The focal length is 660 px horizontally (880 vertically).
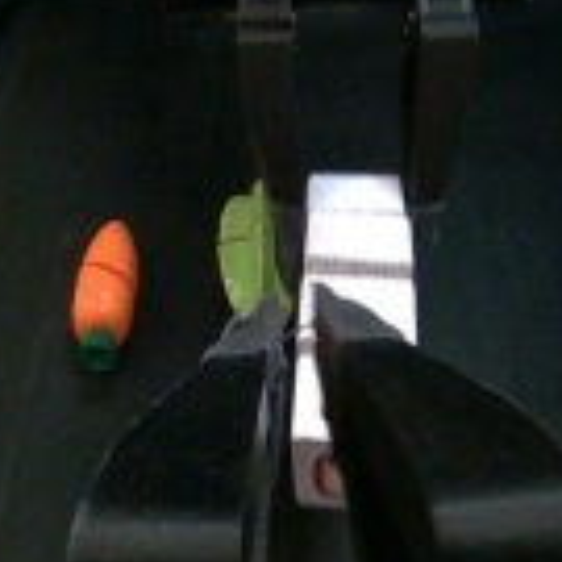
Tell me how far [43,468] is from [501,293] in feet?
0.87

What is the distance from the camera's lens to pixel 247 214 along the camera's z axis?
15.12 inches

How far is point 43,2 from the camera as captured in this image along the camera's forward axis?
62.5 cm

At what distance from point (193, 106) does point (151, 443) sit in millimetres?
440

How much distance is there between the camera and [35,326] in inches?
15.48

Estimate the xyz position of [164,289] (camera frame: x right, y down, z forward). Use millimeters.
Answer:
(-72, 4, 403)

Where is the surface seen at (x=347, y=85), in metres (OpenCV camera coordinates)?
(0.052, -0.116, 0.512)

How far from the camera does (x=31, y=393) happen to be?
0.37 meters

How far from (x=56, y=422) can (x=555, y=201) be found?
0.32 m

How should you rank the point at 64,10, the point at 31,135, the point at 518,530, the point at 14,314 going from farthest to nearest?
1. the point at 64,10
2. the point at 31,135
3. the point at 14,314
4. the point at 518,530

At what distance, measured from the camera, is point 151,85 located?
0.53m

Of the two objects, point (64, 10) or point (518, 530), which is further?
point (64, 10)

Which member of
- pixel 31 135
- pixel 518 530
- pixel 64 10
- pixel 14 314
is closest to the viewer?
pixel 518 530

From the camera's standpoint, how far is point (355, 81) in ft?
1.69

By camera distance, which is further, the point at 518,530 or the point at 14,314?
the point at 14,314

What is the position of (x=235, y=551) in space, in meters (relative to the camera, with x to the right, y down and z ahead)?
(-0.005, 0.022, 0.072)

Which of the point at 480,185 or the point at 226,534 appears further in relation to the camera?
the point at 480,185

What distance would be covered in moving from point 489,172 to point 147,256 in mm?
232

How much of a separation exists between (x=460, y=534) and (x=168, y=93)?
0.48 meters

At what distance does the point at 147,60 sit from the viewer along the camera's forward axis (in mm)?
552

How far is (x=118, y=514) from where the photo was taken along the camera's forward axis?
76 mm

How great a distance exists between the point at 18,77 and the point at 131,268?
0.820 feet

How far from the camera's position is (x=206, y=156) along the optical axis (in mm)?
473
